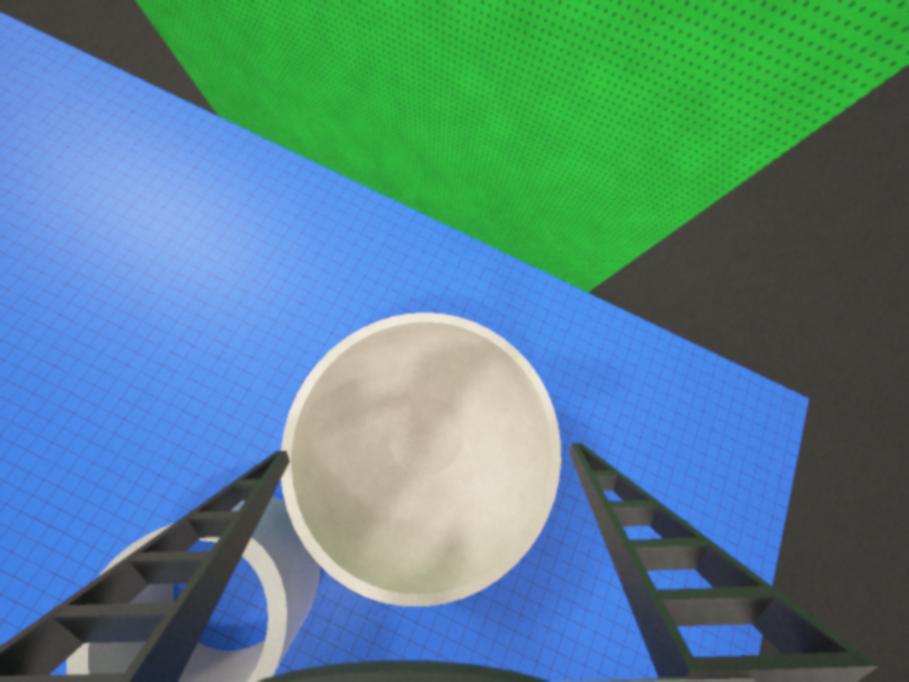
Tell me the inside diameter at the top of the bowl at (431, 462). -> About 129 millimetres
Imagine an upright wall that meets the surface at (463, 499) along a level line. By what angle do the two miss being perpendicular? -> About 40°
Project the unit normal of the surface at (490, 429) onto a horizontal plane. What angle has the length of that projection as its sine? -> About 40°
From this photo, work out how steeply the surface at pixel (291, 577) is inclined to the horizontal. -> About 90°
